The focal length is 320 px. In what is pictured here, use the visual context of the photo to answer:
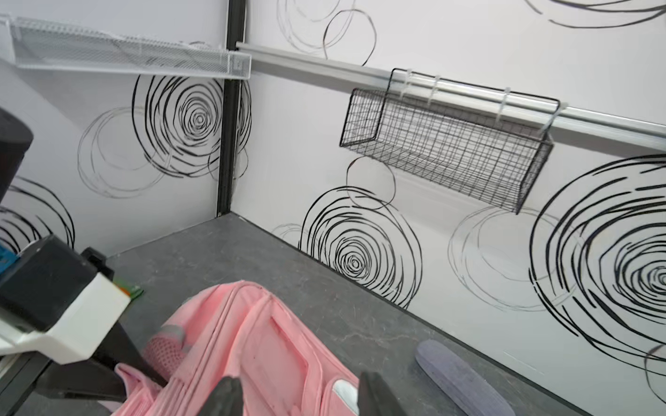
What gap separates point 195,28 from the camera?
2.239 ft

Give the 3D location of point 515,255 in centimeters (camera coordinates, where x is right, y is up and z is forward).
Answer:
(32.8, -8.1, 61.6)

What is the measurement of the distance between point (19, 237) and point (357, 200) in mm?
677

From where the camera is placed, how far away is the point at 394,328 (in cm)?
64.2

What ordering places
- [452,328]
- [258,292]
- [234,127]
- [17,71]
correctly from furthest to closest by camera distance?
[234,127] → [452,328] → [17,71] → [258,292]

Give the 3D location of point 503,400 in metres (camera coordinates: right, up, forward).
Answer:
(0.256, -0.276, 0.512)

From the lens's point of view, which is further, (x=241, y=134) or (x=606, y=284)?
(x=241, y=134)

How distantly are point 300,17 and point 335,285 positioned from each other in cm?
57.5

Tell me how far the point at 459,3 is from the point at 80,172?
758 millimetres

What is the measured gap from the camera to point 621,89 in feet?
1.599

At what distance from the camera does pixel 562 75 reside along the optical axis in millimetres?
514

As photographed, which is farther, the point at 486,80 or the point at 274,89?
the point at 274,89

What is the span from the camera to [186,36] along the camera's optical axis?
66.9cm

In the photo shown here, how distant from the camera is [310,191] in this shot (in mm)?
815

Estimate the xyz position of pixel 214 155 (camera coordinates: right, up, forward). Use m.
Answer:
(-0.340, 0.139, 0.858)

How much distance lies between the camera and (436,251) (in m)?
0.688

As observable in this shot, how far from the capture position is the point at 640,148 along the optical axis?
0.503 metres

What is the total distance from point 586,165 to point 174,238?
807mm

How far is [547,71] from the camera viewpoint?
1.709 feet

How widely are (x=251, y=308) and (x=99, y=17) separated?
576 millimetres

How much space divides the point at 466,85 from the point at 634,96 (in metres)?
0.210

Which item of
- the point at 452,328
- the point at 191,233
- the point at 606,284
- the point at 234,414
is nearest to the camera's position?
the point at 234,414

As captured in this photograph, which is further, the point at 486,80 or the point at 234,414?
the point at 486,80
